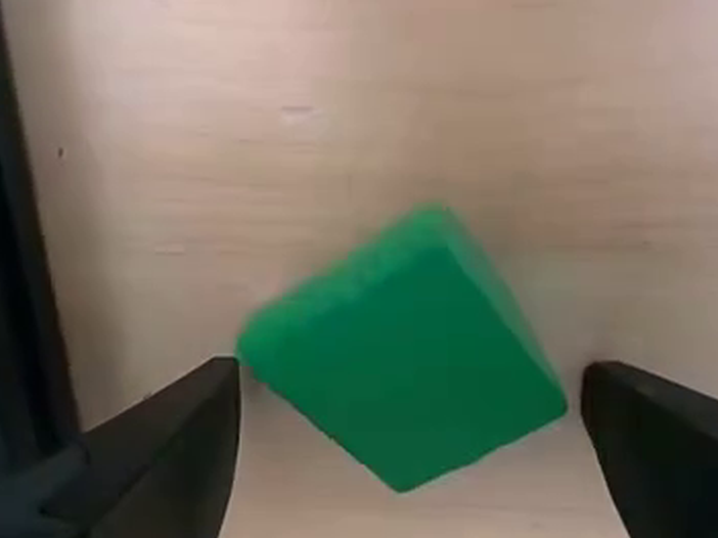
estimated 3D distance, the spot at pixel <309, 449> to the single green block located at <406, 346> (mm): 36
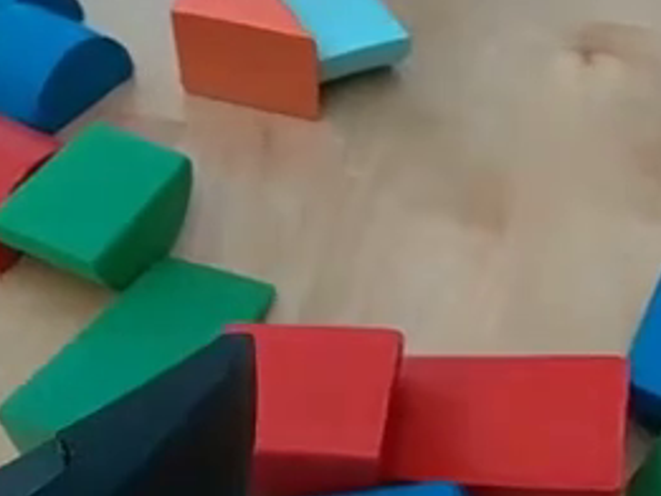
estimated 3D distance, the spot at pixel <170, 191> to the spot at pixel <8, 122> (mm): 47
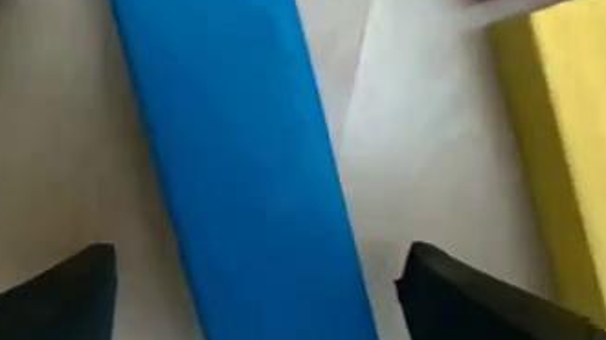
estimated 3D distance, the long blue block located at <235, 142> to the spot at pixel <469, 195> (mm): 53
